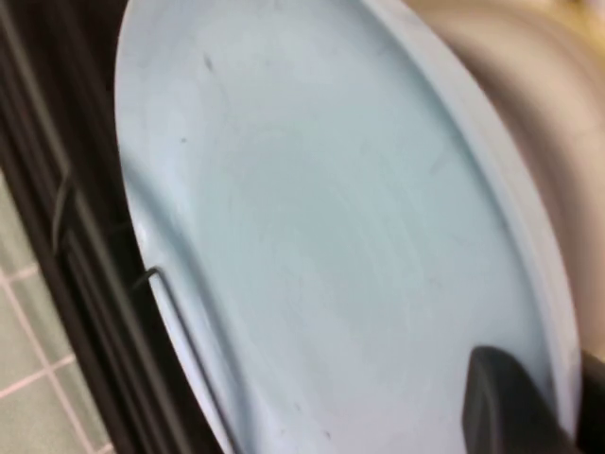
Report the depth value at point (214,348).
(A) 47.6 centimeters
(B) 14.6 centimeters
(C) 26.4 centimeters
C
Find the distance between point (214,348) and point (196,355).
1.3 centimeters
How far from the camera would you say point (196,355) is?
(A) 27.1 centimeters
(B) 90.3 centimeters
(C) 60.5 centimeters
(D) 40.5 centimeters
A
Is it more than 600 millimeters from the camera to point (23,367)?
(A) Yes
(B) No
B
